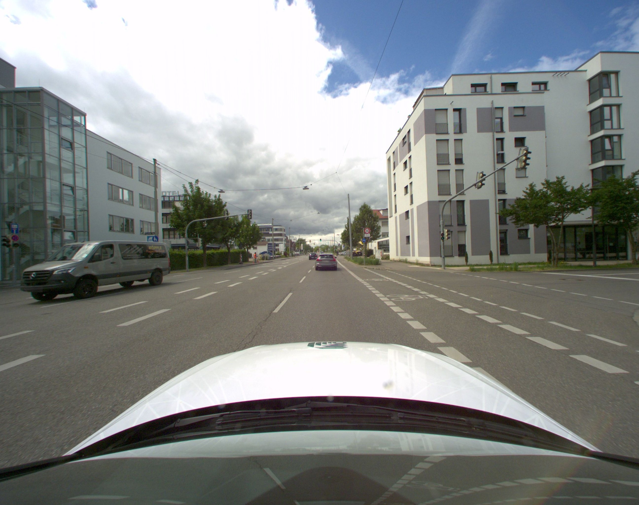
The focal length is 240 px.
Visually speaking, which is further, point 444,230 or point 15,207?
point 15,207

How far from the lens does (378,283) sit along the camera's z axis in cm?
1091

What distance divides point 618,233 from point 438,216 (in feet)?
56.3

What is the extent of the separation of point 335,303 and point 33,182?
97.5 ft

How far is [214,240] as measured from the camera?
31.5m

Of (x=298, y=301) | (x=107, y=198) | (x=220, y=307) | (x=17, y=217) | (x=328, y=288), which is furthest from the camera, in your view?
(x=107, y=198)

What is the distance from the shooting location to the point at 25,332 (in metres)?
4.86

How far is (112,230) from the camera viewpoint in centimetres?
2839

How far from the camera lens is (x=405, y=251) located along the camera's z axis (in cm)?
2855

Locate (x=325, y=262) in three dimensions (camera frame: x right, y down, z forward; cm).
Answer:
(12, 88, 1927)

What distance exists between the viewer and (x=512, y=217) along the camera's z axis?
18.5 meters

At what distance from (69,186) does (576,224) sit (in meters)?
48.8

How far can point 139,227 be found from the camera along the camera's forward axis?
32680 millimetres

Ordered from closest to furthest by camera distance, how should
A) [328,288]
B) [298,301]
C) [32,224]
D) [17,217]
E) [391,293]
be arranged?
1. [298,301]
2. [391,293]
3. [328,288]
4. [17,217]
5. [32,224]

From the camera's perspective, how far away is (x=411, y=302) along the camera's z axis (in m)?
6.98

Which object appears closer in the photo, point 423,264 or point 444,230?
point 444,230

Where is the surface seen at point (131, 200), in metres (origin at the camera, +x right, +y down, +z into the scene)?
(-25.38, -6.57, 31.56)

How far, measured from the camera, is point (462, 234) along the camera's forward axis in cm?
2243

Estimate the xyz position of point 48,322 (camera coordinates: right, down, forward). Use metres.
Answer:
(-6.57, 1.68, 5.71)

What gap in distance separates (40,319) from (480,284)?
14.6 m

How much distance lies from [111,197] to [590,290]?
4546 cm

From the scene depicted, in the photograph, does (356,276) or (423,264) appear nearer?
(356,276)

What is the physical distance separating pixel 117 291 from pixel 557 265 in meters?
26.6
